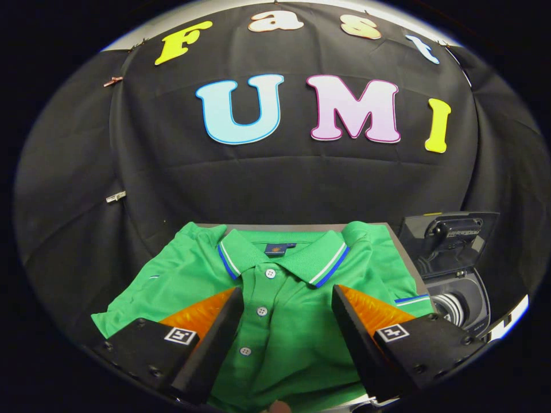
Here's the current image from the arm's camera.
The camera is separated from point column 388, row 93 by 0.50 m.
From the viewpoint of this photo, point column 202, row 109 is 0.58 m away.
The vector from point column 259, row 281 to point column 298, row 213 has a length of 0.64 m.
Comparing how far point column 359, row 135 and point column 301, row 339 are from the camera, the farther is point column 359, row 135.
